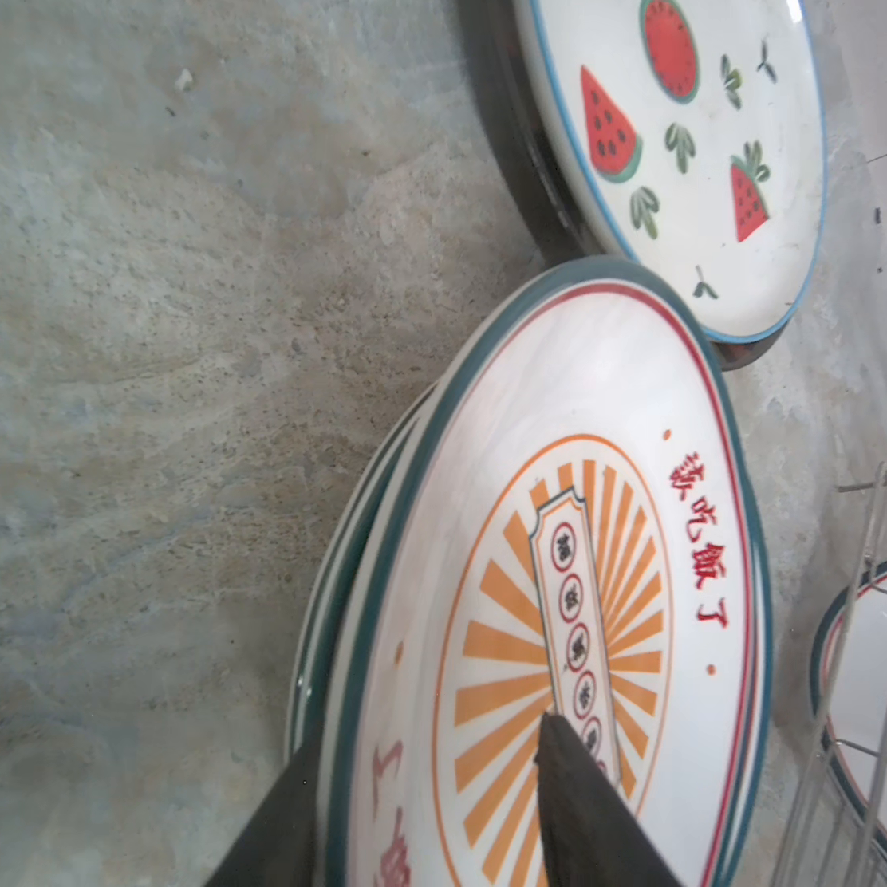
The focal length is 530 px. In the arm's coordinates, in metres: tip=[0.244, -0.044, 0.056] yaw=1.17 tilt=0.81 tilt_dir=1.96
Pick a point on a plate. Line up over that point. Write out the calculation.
Plate: pixel (662, 31)
Where the gripper would land: (386, 715)
Gap right in the picture ≈ 0.129 m
Gap up in the picture ≈ 0.207 m
Picture right, in the arm's axes = (cos(yaw), sin(yaw)) = (cos(1.17), sin(1.17)) = (0.390, 0.921)
Picture up, in the arm's axes = (-sin(yaw), cos(yaw)) = (-0.921, 0.390)
Move = gap right * picture right + gap up * picture up = 0.129 * (0.390, 0.921) + 0.207 * (-0.921, 0.390) = (-0.140, 0.200) m
Target = tip + move = (0.244, -0.044) + (-0.140, 0.200) = (0.104, 0.156) m
Distance to move = sqrt((-0.140)^2 + 0.200^2) = 0.244 m
Lined up already (within 0.02 m)? 0.244 >= 0.02, so no
